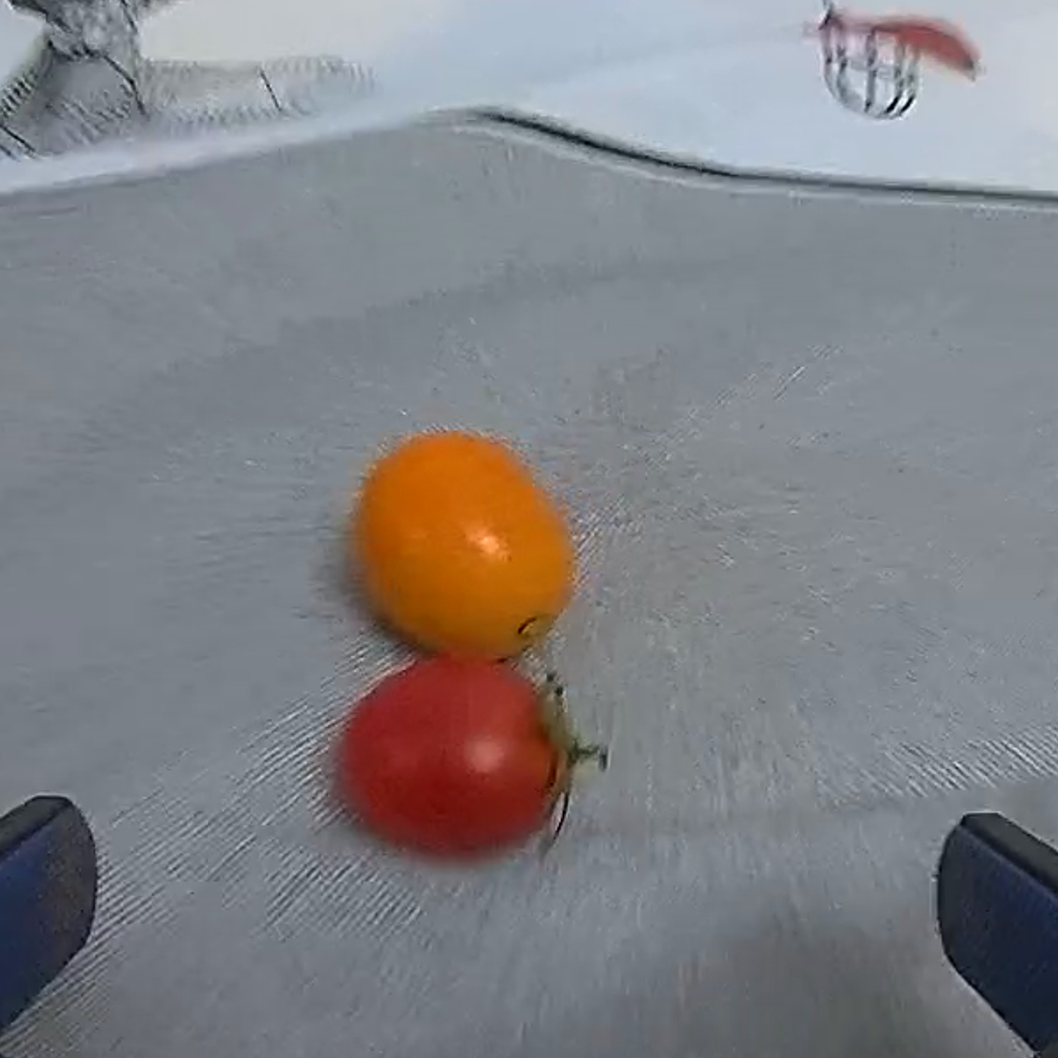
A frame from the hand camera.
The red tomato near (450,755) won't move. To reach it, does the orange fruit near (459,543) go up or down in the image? down
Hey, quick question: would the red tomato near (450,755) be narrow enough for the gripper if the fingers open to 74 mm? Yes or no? yes
